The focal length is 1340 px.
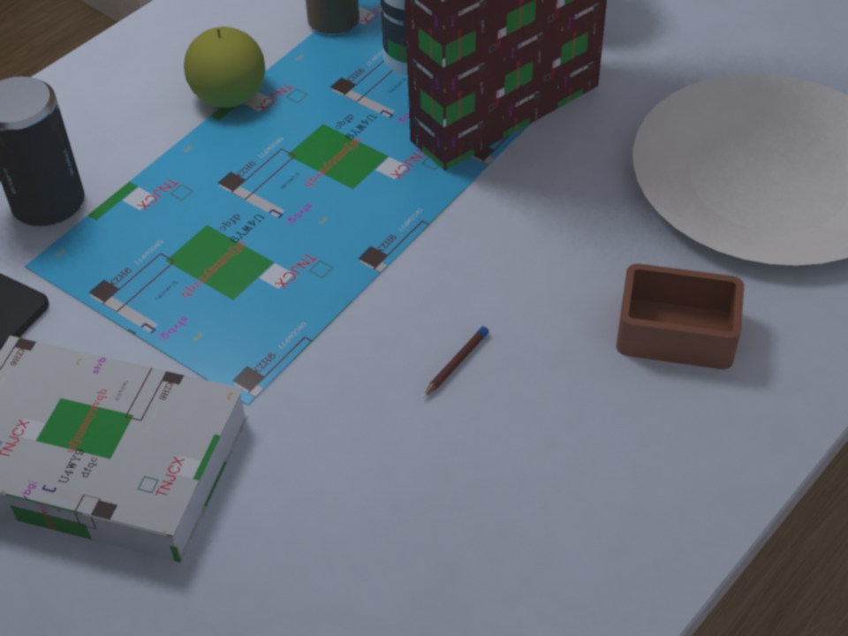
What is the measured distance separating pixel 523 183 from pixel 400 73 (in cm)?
19.1

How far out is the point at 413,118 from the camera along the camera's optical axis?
1.217 m

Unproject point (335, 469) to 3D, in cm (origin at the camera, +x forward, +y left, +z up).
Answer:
(101.4, 6.7, -11.4)

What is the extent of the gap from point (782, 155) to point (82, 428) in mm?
662

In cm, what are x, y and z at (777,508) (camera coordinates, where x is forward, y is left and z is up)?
(98.3, -25.9, -13.9)

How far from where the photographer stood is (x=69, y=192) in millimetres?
1171

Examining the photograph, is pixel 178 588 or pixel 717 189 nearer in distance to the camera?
pixel 178 588

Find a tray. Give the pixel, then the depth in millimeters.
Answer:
(680, 316), 1100 millimeters

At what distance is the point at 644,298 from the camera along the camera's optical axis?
1110 mm

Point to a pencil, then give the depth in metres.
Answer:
(457, 359), 1.069 metres

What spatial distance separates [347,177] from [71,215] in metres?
0.247

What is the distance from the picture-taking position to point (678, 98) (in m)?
1.252

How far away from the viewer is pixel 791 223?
1163 mm

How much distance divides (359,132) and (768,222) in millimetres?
381

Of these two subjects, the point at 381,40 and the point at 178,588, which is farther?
the point at 381,40

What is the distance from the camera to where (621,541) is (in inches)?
38.10

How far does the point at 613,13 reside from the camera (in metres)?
1.366

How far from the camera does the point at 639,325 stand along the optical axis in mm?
1047

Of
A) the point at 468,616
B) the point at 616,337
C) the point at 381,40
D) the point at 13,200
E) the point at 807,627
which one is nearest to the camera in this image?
the point at 468,616
